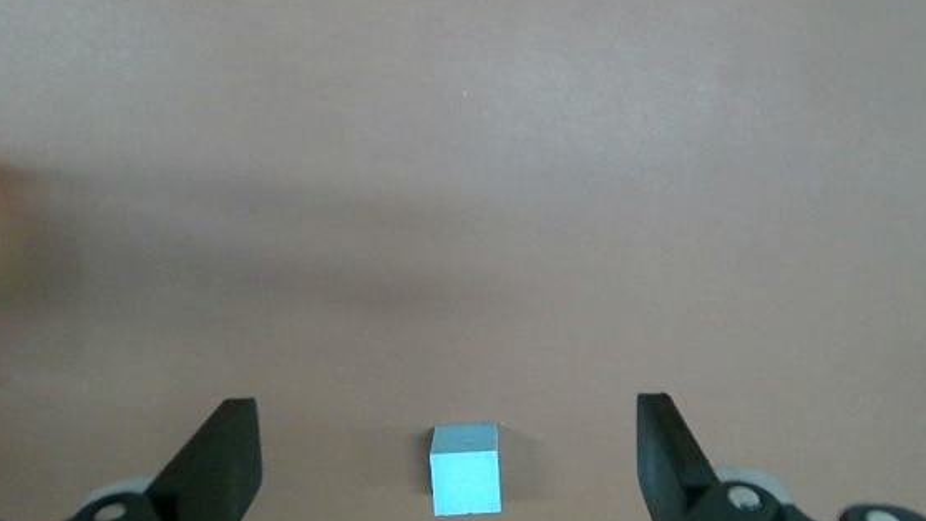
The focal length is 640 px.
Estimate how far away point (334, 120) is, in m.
0.61
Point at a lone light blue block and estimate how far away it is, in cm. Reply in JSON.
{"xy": [467, 468], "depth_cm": 57.6}
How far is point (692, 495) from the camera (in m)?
0.11
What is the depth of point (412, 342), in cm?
62.7
